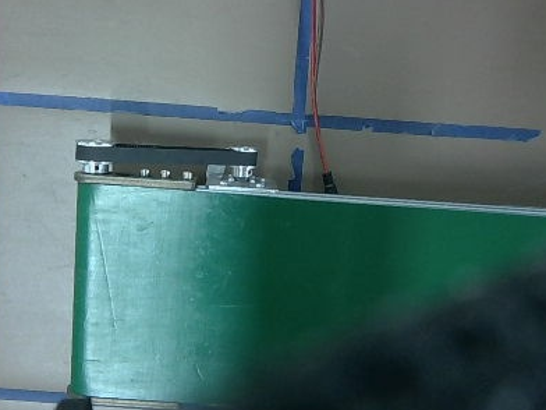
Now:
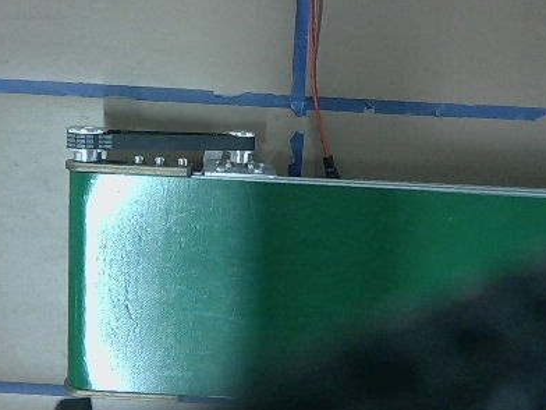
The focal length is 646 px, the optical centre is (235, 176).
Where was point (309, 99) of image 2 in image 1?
[310, 117]
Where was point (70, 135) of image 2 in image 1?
[79, 148]
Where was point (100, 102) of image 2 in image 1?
[108, 116]
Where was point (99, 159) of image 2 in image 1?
[107, 171]
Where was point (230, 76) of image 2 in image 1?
[234, 93]
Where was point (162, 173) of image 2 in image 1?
[167, 186]
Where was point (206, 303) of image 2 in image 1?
[208, 313]
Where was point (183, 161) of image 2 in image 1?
[187, 174]
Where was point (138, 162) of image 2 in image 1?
[144, 175]
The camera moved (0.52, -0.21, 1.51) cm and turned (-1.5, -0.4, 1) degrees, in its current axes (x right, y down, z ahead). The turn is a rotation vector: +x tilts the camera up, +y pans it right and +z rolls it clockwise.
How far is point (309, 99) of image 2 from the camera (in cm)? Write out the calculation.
Same point in image 1: (310, 117)
Lens distortion: small
With the camera's turn undone = (310, 117) rotated by (1.5, 0.4, -1) degrees = (314, 99)
Shift in x = 314 - 309 = 5 px, too small to triangulate
Depth by eye ~ 47.7 cm
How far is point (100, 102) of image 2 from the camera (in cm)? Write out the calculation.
Same point in image 1: (108, 116)
Lens distortion: small
With the camera's turn undone = (108, 116) rotated by (1.5, 0.4, -1) degrees = (111, 101)
Shift in x = 111 - 100 = 11 px
Pixels from centre = 111 - 235 = -124 px
Depth = (focal length * move right - pixels from centre * move ahead) / shift = (646 * 0.52 - (-124) * 1.51) / 11 = (335.92 - (-187.24)) / 11 = 523.16 / 11 = 47.6 cm
